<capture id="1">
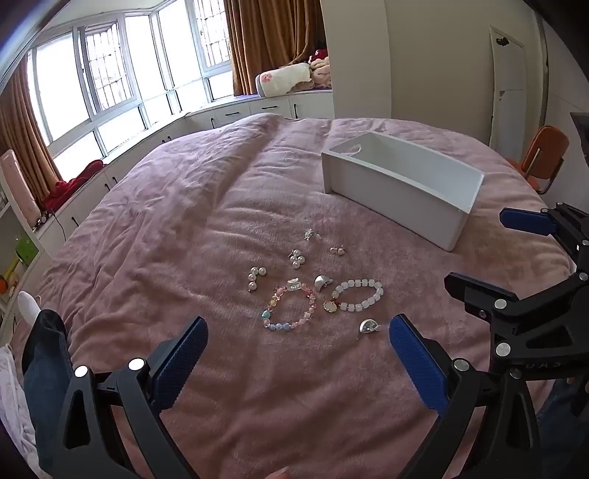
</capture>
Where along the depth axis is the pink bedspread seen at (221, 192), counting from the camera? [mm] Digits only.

487

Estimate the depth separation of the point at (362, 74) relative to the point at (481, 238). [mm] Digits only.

698

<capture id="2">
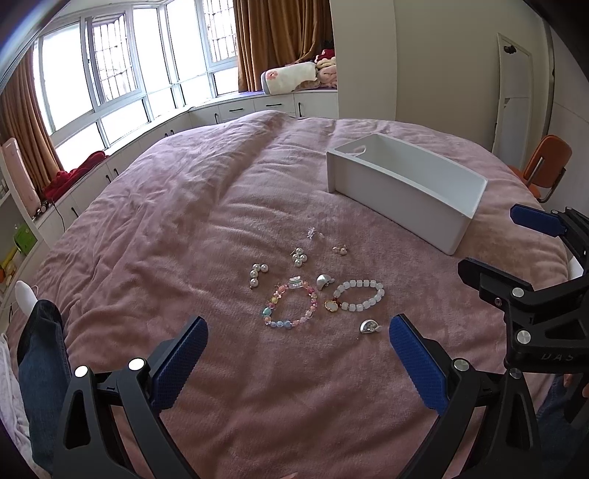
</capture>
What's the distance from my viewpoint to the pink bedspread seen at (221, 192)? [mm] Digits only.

474

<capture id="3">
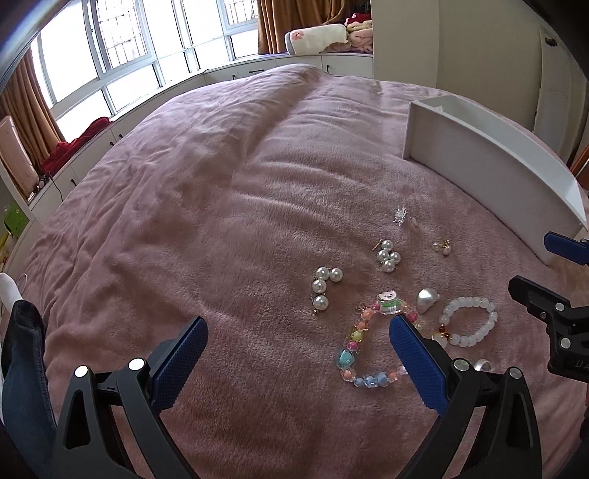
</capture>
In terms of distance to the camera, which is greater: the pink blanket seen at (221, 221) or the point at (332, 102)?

point at (332, 102)

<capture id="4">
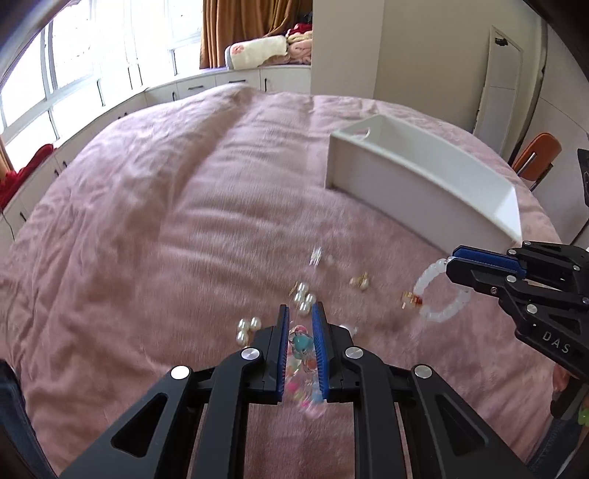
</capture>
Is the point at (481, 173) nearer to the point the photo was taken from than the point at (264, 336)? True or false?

false

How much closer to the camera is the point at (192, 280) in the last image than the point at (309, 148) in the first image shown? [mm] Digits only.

403

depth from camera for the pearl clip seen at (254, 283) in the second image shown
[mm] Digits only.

317

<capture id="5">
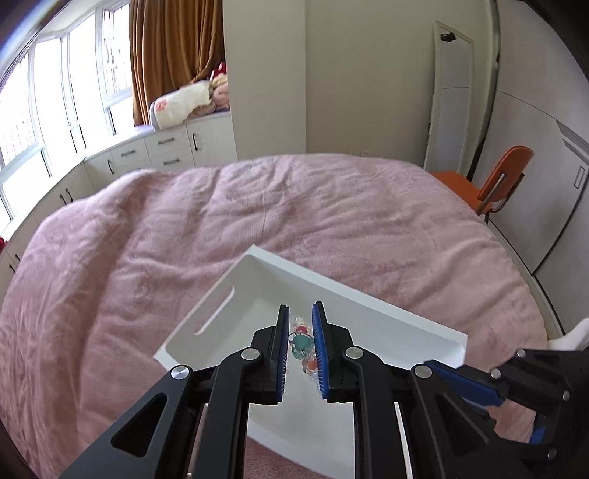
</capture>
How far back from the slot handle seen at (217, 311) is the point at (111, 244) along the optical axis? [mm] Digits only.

121

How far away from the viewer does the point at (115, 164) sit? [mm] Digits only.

1235

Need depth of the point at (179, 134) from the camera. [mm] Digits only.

1233

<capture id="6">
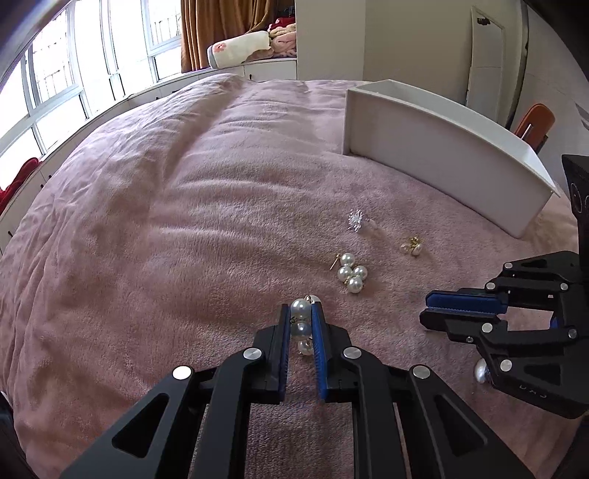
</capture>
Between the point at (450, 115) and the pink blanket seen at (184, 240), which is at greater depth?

point at (450, 115)

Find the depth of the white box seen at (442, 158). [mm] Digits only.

213

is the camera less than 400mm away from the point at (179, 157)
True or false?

true

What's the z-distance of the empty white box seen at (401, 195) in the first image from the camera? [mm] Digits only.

336

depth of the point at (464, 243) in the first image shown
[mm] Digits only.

326

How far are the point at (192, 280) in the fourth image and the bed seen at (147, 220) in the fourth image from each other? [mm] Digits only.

128

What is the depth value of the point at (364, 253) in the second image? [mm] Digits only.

354

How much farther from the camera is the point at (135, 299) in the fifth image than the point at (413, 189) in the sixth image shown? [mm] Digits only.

77

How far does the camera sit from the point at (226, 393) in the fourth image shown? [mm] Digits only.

60

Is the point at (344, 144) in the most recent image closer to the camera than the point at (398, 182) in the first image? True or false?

true

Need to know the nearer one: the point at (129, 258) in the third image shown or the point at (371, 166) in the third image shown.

point at (129, 258) in the third image shown

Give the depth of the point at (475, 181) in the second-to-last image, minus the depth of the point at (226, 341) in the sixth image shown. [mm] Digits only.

1226

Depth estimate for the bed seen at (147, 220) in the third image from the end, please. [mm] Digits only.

265

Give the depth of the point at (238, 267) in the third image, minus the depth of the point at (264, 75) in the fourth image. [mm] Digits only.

-1043

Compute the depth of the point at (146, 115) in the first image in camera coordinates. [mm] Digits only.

1802

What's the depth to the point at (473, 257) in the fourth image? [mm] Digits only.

122

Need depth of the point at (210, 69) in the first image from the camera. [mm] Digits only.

1783

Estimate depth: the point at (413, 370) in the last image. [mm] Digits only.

66

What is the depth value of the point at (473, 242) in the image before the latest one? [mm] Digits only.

389

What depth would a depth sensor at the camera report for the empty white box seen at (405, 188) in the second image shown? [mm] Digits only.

324

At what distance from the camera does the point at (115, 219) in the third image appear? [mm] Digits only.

296

